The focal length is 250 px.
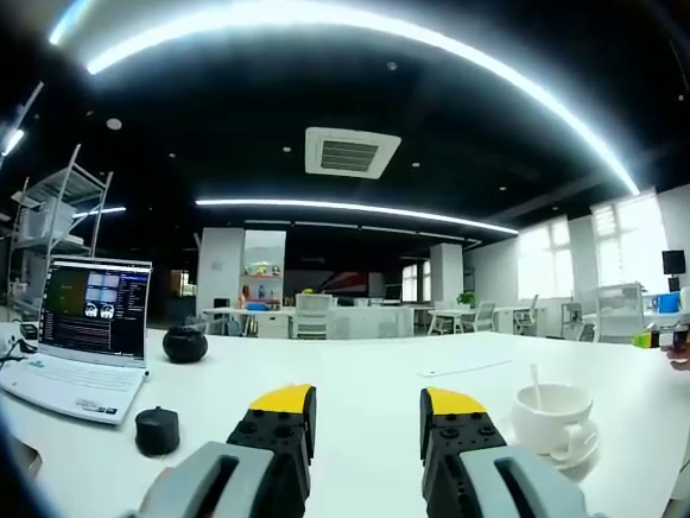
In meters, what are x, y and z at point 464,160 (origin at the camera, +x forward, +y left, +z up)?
(2.631, -1.435, 1.213)

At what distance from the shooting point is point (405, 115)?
205.7cm

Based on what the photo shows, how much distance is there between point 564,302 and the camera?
3237 mm

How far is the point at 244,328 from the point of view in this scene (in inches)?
172.01

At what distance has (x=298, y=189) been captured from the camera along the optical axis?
3.642m

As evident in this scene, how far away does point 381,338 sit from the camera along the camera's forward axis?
47.91 inches

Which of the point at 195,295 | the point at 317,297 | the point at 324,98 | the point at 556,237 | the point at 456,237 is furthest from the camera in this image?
the point at 456,237

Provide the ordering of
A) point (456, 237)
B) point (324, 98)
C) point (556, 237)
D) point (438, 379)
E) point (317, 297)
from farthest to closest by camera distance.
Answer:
point (456, 237), point (556, 237), point (317, 297), point (324, 98), point (438, 379)

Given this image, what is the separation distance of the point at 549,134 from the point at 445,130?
1.206 m

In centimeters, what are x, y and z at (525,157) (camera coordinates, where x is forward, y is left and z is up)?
(226.3, -214.6, 127.0)

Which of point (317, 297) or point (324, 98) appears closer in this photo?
point (324, 98)

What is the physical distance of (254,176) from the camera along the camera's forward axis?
320.5 centimetres

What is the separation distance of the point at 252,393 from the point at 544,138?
10.363 ft

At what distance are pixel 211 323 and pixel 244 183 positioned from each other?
209.8cm

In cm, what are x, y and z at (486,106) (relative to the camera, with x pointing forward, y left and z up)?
(170.6, -125.5, 142.2)

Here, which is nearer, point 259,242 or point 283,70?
point 283,70

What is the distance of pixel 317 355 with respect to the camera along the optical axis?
2.539 ft

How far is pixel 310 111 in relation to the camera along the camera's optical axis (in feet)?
6.723

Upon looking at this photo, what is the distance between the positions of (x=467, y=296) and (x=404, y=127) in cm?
366.3

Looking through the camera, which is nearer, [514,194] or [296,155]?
[296,155]

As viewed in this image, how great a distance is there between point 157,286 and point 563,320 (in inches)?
321.36

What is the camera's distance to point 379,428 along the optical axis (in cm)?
29.7

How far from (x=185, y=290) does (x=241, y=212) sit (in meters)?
2.164
